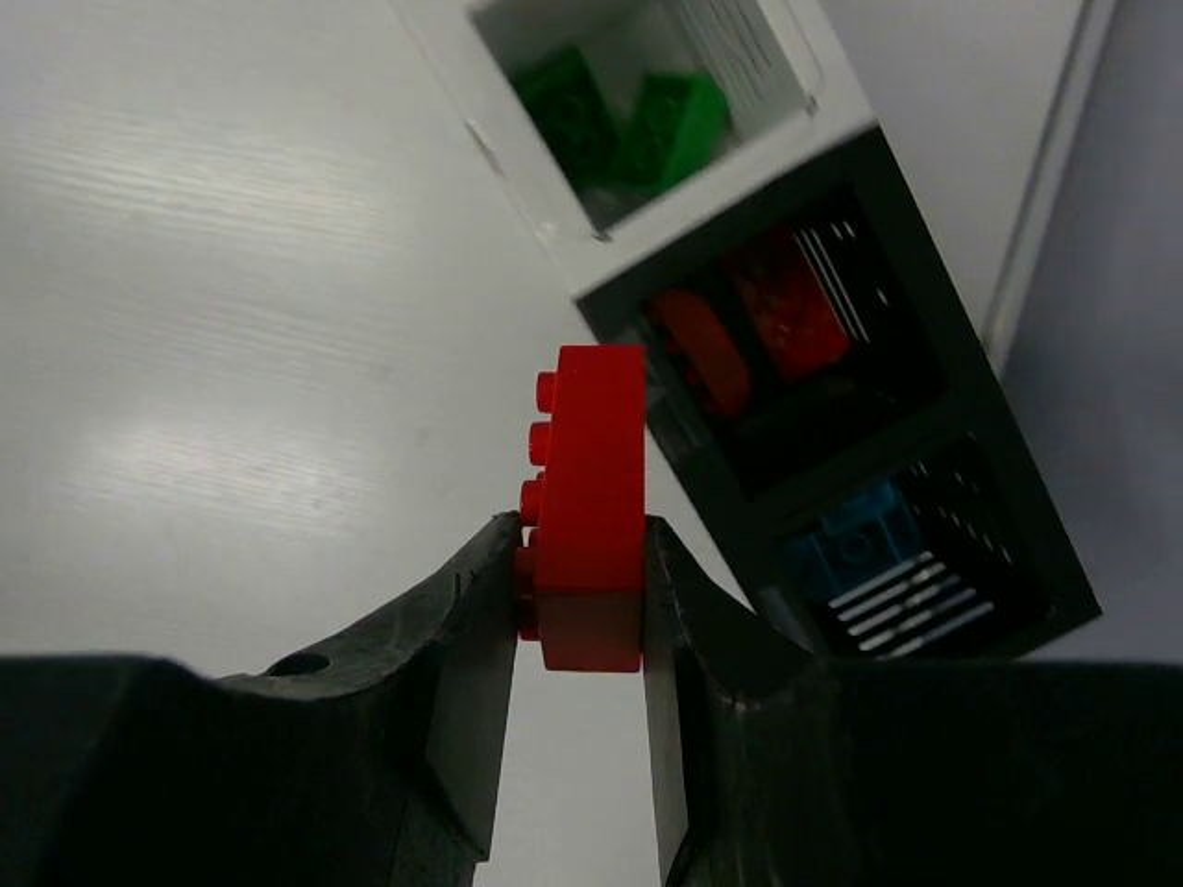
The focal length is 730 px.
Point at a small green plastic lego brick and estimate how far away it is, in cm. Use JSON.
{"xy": [675, 128], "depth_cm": 28.6}
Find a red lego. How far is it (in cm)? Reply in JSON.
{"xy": [581, 564], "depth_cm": 13.2}
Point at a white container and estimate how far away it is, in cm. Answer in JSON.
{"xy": [773, 56], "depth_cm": 22.0}
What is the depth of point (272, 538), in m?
0.376
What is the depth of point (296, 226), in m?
0.342
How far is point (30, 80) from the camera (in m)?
0.325
